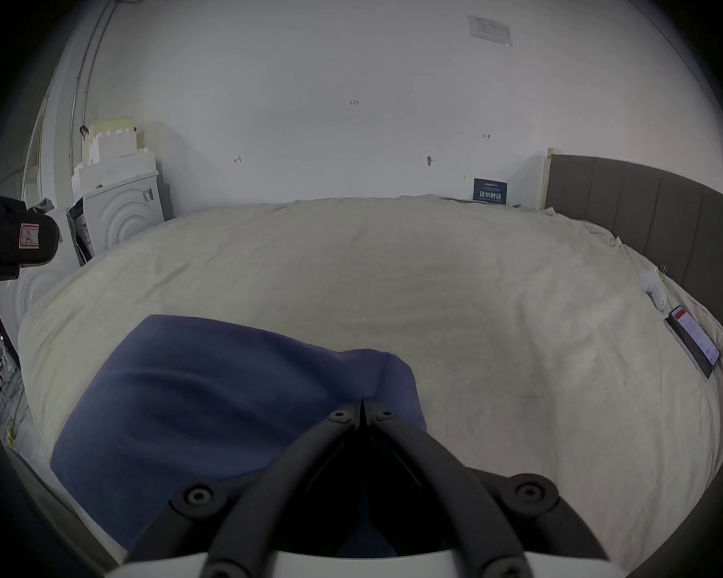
is point (304,222) closer than 300 millimeters to the camera
Answer:
no
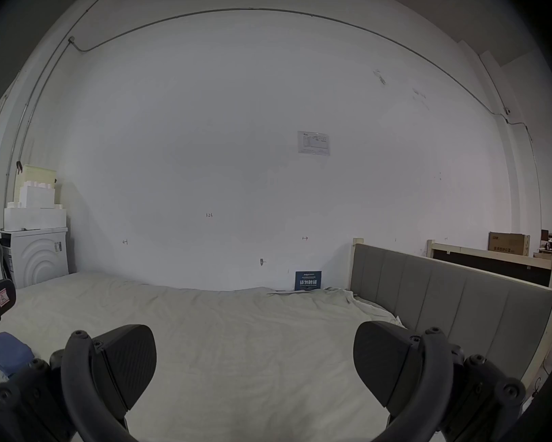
is point (314,317) closer than 330 millimeters to the camera
Answer:
no
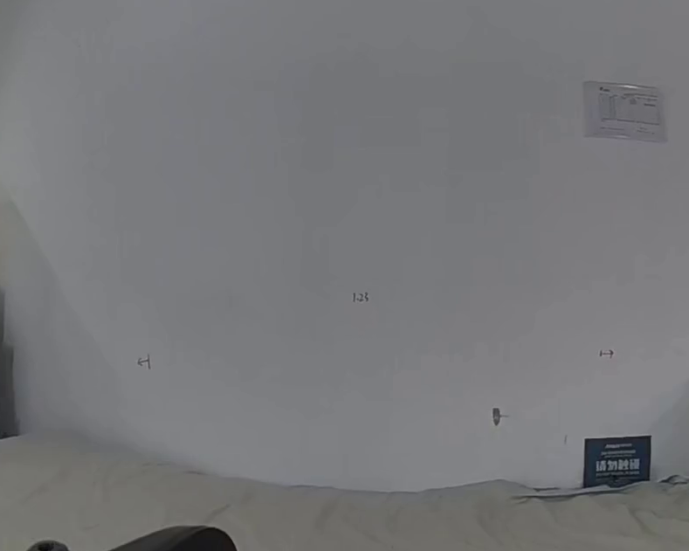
is point (554,305) closer than 3000 millimeters to the camera
Answer:
yes
